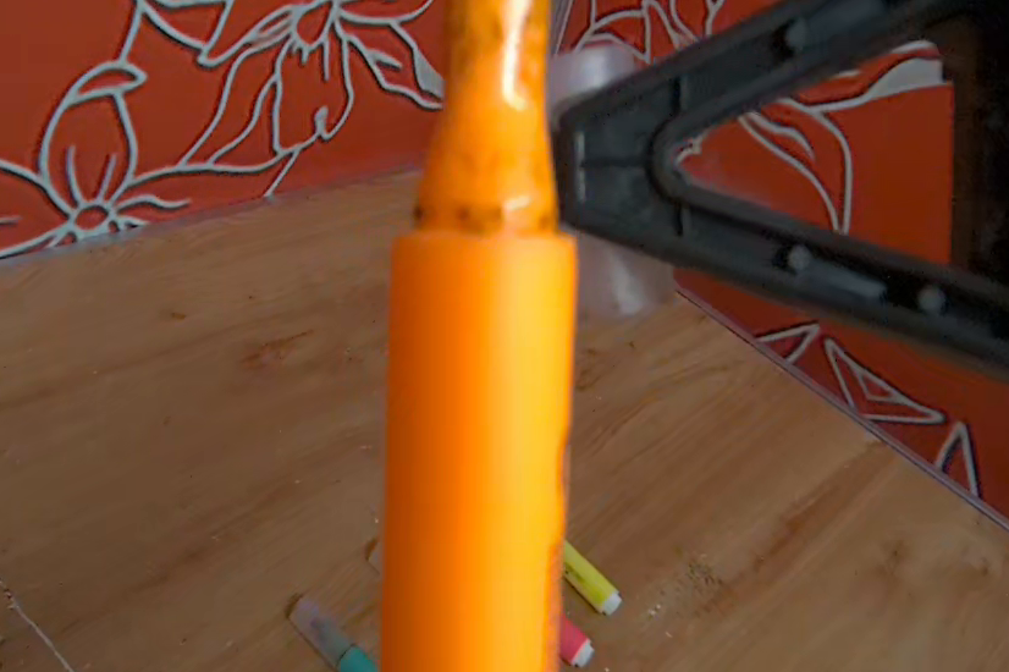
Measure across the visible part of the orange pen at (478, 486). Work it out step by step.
True span ~ 1.4 cm
Endpoints: (386, 483), (563, 489)
Span in pixels = sqrt((563 - 386)**2 + (489 - 483)**2) = 177 px
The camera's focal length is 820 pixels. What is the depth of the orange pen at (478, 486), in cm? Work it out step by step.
Depth = focal length * true span / span in pixels = 820 * 1.4 / 177 = 6.5 cm
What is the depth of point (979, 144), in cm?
12.0
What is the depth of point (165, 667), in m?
0.383
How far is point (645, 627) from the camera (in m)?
0.458
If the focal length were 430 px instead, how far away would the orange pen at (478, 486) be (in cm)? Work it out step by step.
Depth = focal length * true span / span in pixels = 430 * 1.4 / 177 = 3.4 cm
